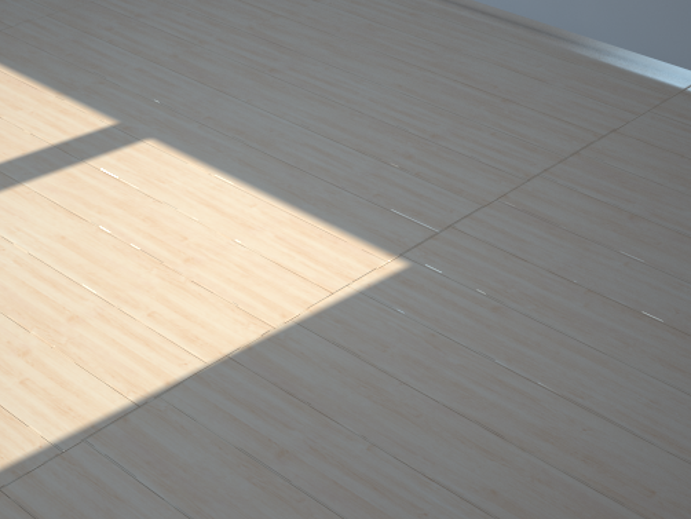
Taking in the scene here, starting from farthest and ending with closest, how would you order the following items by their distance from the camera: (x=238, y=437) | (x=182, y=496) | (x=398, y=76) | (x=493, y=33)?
(x=493, y=33) > (x=398, y=76) > (x=238, y=437) > (x=182, y=496)

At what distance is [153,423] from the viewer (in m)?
3.08

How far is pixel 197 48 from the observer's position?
203 inches

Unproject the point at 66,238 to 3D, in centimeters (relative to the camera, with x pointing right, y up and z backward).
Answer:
(-88, 6, -382)

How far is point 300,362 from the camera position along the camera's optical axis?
3324 mm

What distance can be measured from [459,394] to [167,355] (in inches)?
31.5

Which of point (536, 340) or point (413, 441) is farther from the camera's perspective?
point (536, 340)

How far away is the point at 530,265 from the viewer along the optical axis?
380cm

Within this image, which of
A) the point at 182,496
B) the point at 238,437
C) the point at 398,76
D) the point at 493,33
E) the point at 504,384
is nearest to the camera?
the point at 182,496

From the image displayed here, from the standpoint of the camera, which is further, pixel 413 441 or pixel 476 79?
pixel 476 79

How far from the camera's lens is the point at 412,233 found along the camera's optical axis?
3936 millimetres

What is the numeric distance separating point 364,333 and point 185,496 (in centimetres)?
81

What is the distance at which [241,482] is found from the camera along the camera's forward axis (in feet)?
9.53

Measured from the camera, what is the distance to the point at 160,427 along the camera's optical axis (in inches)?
121

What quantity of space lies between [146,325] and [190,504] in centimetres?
75

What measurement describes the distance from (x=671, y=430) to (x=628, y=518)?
0.37m

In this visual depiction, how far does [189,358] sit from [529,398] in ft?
3.03

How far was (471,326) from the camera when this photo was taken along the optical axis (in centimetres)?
350

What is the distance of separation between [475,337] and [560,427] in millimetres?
426

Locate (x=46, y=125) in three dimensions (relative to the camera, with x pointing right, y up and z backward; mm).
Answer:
(-1102, 490, -4489)

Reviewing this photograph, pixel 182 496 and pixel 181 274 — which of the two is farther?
pixel 181 274

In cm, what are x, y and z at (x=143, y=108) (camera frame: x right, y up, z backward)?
(-77, 57, -465)

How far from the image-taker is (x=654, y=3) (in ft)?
16.5
